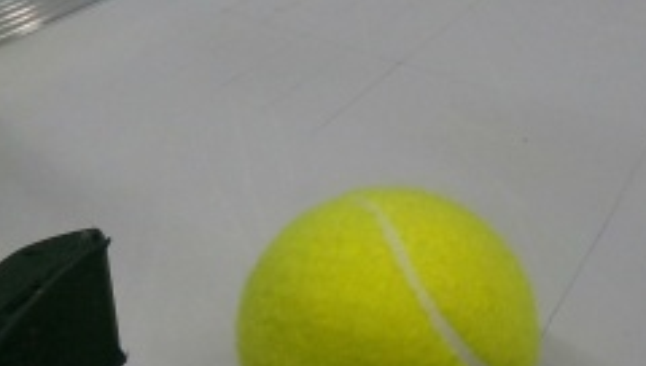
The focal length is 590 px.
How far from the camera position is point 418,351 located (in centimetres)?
9.9

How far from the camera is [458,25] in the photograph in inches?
12.58

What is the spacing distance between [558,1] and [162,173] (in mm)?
244

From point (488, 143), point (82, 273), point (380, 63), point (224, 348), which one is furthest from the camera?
point (380, 63)

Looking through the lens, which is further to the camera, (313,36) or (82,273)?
(313,36)

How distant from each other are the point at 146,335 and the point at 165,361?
12mm

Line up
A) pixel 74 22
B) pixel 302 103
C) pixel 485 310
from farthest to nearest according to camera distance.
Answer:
pixel 74 22, pixel 302 103, pixel 485 310

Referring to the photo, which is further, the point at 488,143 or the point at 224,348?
the point at 488,143

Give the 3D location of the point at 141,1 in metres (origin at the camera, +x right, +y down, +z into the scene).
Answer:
(-0.110, -0.109, 0.371)

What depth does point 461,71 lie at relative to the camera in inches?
11.16

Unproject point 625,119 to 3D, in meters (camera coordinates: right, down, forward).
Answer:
(0.128, -0.027, 0.245)

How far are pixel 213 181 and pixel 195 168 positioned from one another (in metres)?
0.012

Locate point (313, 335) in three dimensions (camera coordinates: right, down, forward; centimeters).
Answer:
(-0.2, 2.7, 10.4)

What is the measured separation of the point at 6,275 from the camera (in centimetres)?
7.5

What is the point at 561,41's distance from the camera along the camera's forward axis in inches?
11.84

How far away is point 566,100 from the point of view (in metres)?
0.259

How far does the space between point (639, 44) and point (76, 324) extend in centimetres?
30.2

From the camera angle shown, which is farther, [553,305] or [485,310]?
[553,305]

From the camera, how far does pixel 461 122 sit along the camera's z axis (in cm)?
25.1

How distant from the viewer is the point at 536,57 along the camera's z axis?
289 mm

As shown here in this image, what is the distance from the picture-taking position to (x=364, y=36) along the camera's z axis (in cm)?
31.7

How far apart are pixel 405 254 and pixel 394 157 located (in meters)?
0.132

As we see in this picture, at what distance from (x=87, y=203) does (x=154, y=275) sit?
51 mm
